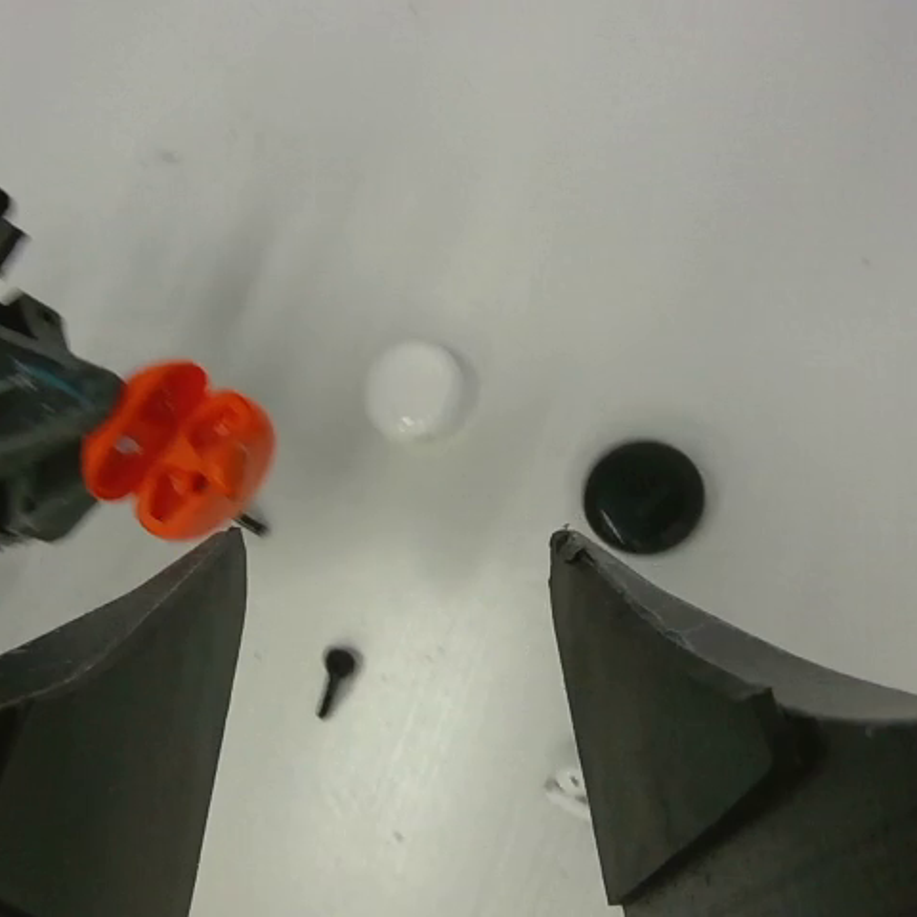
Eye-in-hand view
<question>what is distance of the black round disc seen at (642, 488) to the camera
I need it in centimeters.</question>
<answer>30.1</answer>
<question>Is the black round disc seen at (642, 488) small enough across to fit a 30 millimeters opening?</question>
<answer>no</answer>
